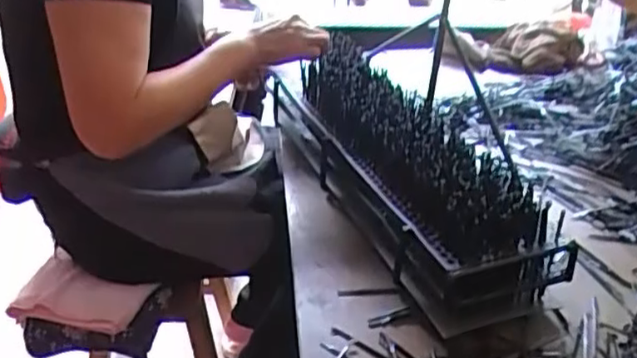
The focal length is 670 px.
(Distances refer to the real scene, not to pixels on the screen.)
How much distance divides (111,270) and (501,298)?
61.7cm

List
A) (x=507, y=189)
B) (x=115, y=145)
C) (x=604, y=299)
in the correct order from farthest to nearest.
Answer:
(x=115, y=145) > (x=604, y=299) > (x=507, y=189)

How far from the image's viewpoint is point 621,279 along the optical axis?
2.501ft

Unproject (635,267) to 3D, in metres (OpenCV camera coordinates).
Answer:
(0.373, 0.104, 0.784)

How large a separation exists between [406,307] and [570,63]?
0.916 m

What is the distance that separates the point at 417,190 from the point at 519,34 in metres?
0.834

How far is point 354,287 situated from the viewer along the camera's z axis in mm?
735

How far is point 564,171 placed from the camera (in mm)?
1009

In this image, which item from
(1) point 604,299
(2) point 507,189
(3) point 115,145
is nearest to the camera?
(2) point 507,189

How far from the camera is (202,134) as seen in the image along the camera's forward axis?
40.16 inches

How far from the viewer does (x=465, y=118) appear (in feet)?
3.762

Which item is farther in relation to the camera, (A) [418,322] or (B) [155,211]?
(B) [155,211]

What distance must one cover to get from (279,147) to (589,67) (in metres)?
0.756

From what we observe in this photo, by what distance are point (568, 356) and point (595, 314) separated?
0.261ft

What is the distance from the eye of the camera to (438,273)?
0.652 m

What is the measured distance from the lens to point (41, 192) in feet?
3.244

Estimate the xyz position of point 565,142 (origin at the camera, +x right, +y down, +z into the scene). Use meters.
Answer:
(0.409, -0.060, 1.106)

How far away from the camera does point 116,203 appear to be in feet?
3.070

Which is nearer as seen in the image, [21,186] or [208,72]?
[208,72]

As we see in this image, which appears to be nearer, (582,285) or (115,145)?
(582,285)

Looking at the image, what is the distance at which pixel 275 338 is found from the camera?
1.250m

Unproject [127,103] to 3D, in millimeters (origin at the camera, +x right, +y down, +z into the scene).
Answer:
(-245, -97, 855)

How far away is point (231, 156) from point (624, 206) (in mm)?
578
